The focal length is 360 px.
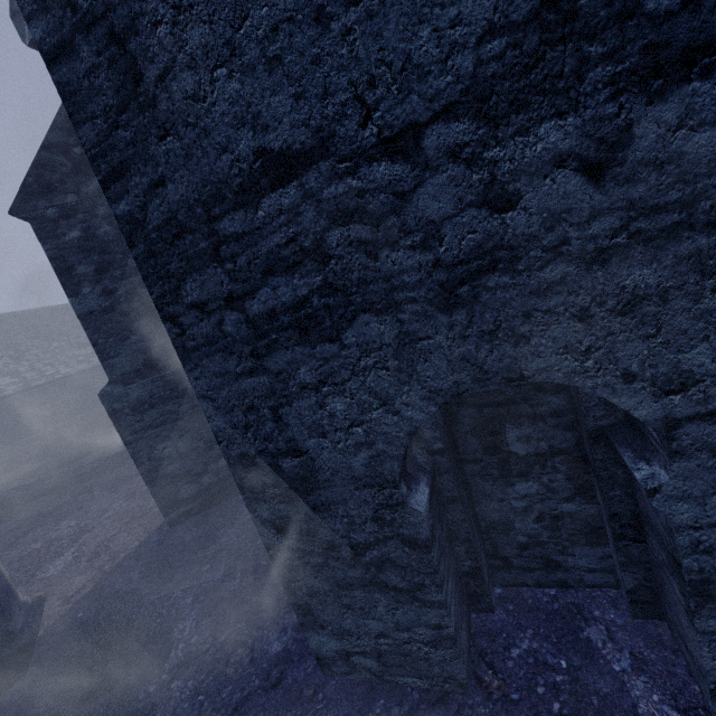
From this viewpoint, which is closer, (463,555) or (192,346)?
(192,346)

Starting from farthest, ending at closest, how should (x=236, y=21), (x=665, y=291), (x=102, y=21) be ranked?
(x=102, y=21) > (x=236, y=21) > (x=665, y=291)

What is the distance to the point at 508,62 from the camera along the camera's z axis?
4.14ft

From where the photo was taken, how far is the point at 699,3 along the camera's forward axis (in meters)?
1.08

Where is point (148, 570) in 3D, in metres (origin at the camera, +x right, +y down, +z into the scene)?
(-2.71, 2.73, 4.62)

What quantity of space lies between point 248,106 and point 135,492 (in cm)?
807

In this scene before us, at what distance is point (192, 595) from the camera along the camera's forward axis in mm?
3891

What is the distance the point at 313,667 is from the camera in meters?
2.71

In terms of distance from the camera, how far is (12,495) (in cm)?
1033

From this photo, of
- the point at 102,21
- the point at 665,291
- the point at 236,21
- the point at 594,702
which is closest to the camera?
the point at 665,291

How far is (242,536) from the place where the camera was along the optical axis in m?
4.66

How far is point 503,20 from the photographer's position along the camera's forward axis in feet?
4.04

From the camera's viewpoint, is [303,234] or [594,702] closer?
[303,234]

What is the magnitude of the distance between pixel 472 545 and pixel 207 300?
7.84 ft

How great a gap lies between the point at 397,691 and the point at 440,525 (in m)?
1.19

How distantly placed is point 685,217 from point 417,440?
174 cm

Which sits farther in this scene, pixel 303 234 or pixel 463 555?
pixel 463 555

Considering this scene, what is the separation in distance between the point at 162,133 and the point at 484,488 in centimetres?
291

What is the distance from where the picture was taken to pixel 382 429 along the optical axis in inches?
73.3

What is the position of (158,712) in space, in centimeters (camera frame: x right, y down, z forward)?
(-155, 274, 277)

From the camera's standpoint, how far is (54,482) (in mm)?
10148

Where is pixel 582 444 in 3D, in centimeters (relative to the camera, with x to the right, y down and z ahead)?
(145, 56, 232)

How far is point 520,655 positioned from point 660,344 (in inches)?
87.7
